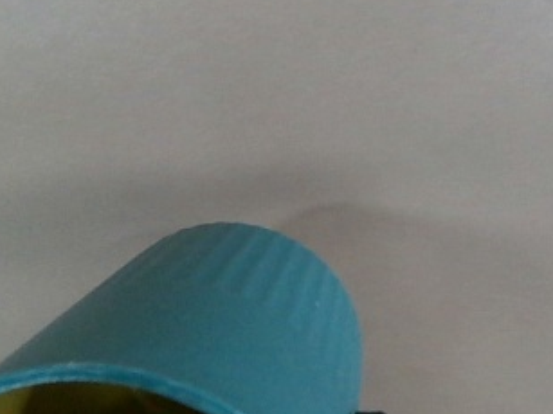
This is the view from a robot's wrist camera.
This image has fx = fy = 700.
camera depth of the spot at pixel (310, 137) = 10.1 inches
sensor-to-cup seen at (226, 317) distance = 5.5 inches
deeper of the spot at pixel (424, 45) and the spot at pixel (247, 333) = the spot at pixel (424, 45)
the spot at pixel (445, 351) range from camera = 10.3 inches
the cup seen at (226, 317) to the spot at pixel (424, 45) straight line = 5.6 inches
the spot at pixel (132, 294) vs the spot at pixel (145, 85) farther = the spot at pixel (145, 85)
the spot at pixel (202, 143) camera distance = 10.4 inches
